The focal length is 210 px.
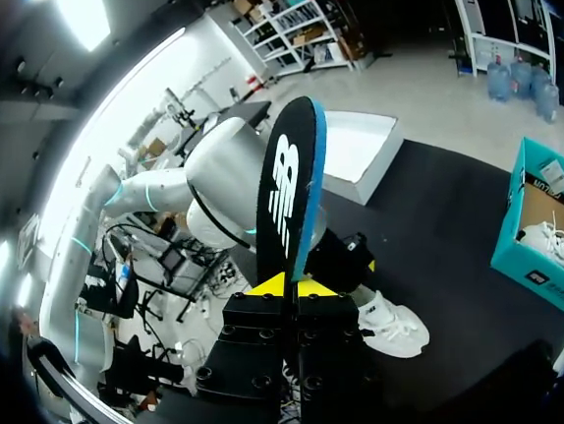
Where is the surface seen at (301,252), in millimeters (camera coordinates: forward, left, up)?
(102, -9, -20)

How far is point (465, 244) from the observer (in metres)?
0.345

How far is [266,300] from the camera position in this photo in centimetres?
8.8

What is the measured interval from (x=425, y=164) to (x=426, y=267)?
313mm

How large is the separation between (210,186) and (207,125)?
2.270 meters

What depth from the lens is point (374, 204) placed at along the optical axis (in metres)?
0.554

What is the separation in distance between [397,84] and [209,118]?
91.56 inches

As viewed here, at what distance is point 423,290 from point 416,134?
1.634 m

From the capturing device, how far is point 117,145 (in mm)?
3137

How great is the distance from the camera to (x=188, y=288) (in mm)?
1841

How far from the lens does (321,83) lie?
293.1 centimetres

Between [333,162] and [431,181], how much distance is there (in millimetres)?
362

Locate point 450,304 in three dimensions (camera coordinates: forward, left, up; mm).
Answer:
(307, -360, -210)

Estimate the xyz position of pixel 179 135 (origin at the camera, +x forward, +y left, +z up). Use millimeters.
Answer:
(3117, 1796, 1293)

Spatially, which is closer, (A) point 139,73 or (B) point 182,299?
(B) point 182,299

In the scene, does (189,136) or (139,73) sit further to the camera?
(139,73)

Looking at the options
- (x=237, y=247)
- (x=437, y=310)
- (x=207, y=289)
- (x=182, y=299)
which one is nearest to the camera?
(x=437, y=310)

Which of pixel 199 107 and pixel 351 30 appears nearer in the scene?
pixel 351 30

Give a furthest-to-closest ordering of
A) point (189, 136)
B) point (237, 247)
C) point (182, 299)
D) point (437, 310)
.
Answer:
point (189, 136) > point (182, 299) > point (237, 247) > point (437, 310)

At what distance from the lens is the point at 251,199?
218 millimetres

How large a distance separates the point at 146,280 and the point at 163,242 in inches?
18.94

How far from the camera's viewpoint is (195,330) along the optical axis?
5.490 feet

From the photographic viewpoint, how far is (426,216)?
44.1cm
